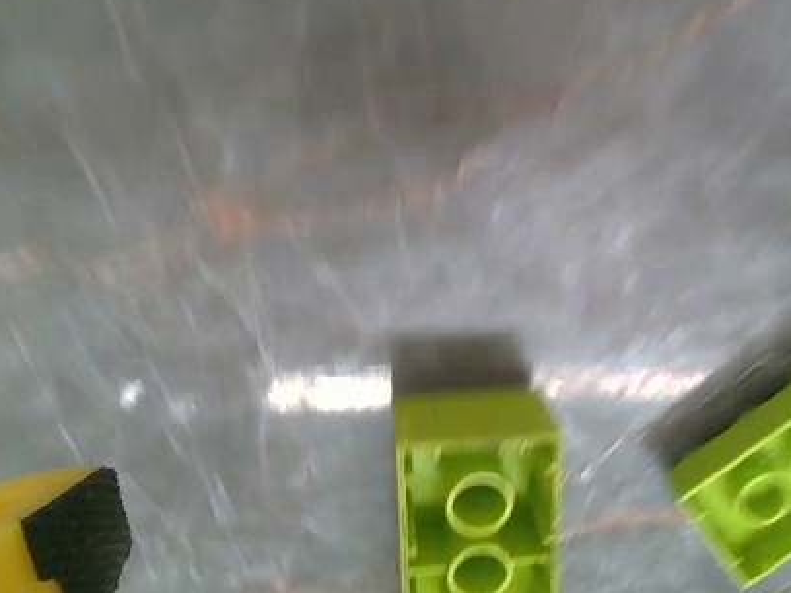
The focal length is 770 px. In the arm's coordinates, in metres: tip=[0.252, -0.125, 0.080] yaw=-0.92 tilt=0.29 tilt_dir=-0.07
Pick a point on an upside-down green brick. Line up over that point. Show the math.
Upside-down green brick: pixel (475, 533)
Where the gripper would land: (427, 313)
Offset right in the image ≈ 0.006 m
Offset up in the image ≈ -0.038 m
Image right, in the arm's axes = (cos(yaw), sin(yaw)) = (cos(-0.92), sin(-0.92)) = (0.606, -0.796)
Image up, in the arm's axes = (-sin(yaw), cos(yaw)) = (0.796, 0.606)
Move = offset right × image right + offset up × image up = 0.006 × (0.606, -0.796) + (-0.038) × (0.796, 0.606) = (-0.027, -0.028) m
New position = tip + move = (0.252, -0.125) + (-0.027, -0.028) = (0.225, -0.153) m
Distance to move = √((-0.027)² + (-0.028)²) = 0.039 m
Lined up to begin with (within 0.02 m)? 0.039 ≥ 0.02, so no
